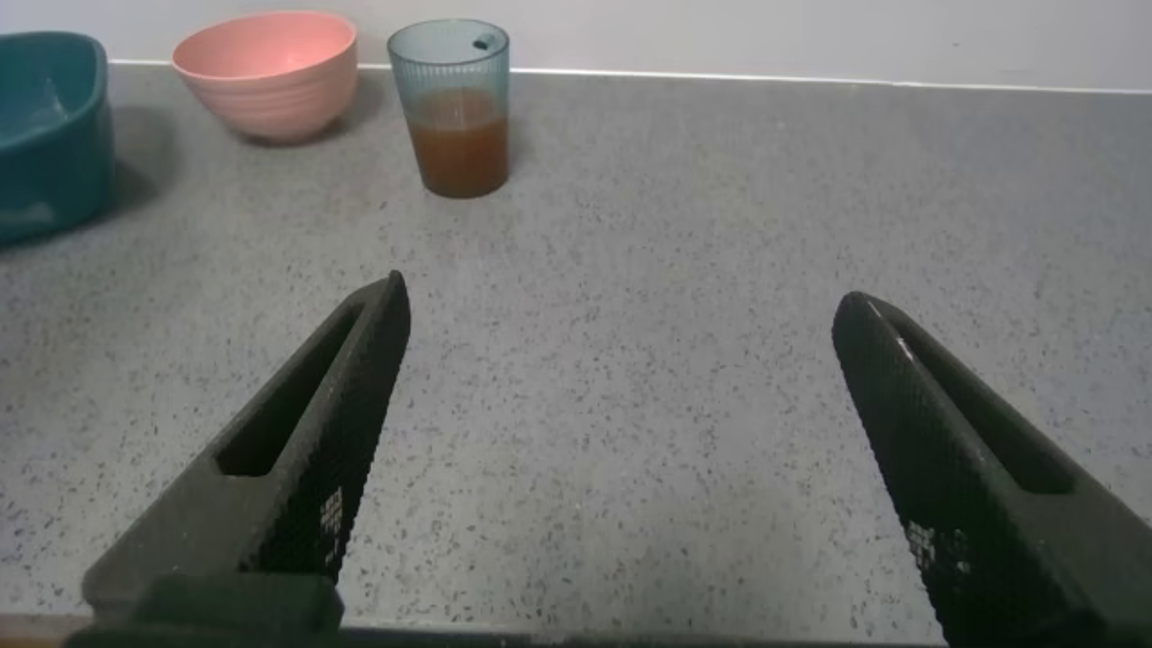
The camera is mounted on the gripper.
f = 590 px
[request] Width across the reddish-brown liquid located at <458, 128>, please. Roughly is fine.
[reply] approx. 3 inches
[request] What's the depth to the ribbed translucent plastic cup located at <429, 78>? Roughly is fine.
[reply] approx. 15 inches
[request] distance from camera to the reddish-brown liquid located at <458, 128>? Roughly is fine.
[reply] approx. 16 inches
